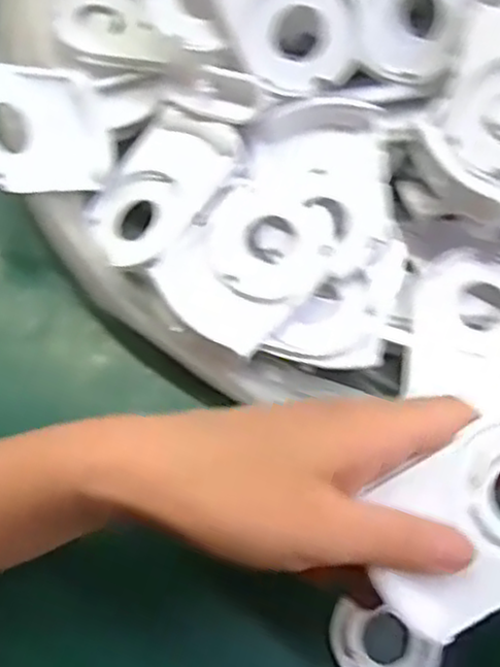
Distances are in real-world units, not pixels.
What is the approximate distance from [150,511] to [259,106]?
7.84 inches

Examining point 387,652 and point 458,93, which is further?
point 458,93

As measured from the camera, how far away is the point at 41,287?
0.373 m

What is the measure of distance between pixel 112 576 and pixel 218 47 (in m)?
0.243

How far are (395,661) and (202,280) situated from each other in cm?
18.1

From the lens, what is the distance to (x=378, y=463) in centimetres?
25.1

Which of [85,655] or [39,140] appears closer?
[85,655]

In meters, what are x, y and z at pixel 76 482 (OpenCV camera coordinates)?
(-0.056, 0.048, 0.229)

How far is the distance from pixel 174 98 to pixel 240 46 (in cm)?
4.3

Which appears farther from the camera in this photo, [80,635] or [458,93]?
[458,93]

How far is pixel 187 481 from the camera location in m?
0.233

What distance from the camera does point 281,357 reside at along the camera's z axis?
33.5 cm

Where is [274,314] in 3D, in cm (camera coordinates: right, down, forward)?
(0.9, -0.8, 33.1)

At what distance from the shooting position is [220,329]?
0.326 meters

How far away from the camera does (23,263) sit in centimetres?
40.0

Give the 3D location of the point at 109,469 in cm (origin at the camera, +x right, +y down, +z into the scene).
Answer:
(-4.6, 4.4, 23.1)

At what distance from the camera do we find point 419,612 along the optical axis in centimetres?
25.7

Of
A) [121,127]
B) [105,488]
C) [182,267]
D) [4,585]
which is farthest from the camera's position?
[121,127]

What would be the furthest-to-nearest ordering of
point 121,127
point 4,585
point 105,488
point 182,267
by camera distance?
point 121,127, point 182,267, point 4,585, point 105,488

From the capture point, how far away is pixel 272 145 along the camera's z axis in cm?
35.4

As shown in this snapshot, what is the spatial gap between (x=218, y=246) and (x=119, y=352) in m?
0.068

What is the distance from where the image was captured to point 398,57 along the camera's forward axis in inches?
14.47

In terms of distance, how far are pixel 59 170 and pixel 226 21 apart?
0.100 metres
